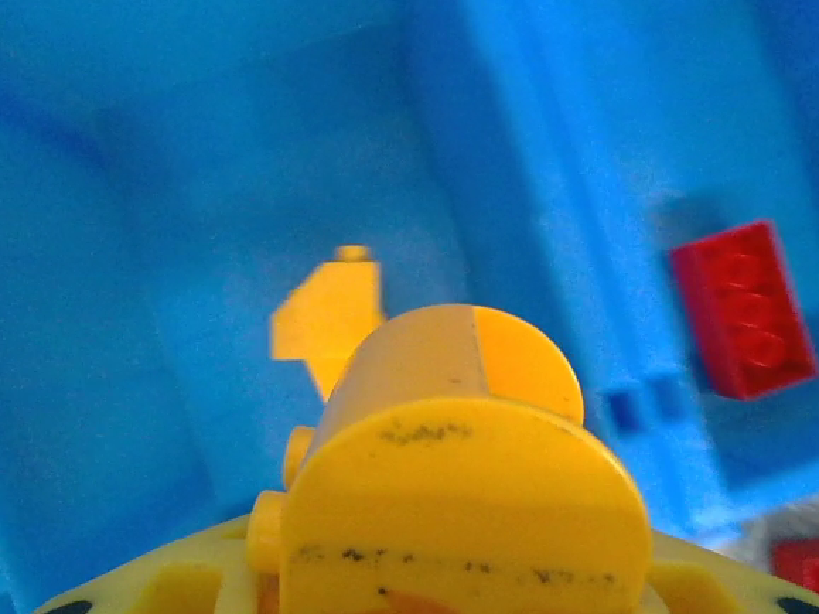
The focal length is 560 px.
Which word wrongly describes where the red brick located at (743, 309) is relative to the yellow round-topped brick located at (454, 461), right or left? Return JSON.
Answer: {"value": "left"}
With image x growing to the right, if the target is the yellow round-topped brick located at (454, 461) and the gripper is at the red brick located at (743, 309), is the error (target x minus gripper x) positive or negative? Return JSON.
Answer: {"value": "negative"}
Leaving out the nearer of the yellow round-topped brick located at (454, 461) and the red brick located at (743, 309) to the camera, is the red brick located at (743, 309) the one left? Return JSON.
Answer: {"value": "yes"}
If a torch held at the camera lights two identical objects, which ends up lit more strongly, the red brick located at (743, 309) or the yellow round-topped brick located at (454, 461)? Return JSON.
Answer: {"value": "the yellow round-topped brick"}
